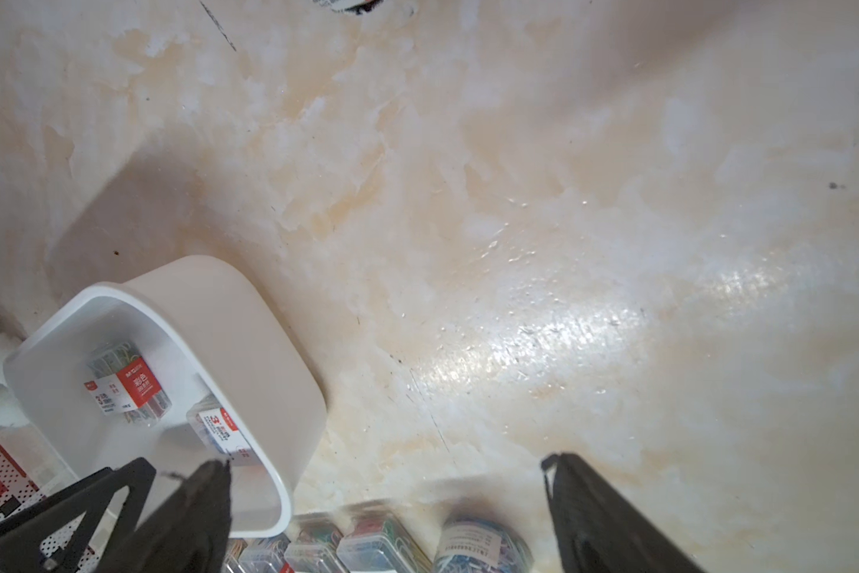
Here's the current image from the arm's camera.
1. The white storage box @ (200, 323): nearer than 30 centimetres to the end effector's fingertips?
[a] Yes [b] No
[a]
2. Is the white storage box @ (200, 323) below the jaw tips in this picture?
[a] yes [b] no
[b]
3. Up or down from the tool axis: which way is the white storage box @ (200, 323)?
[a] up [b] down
[b]
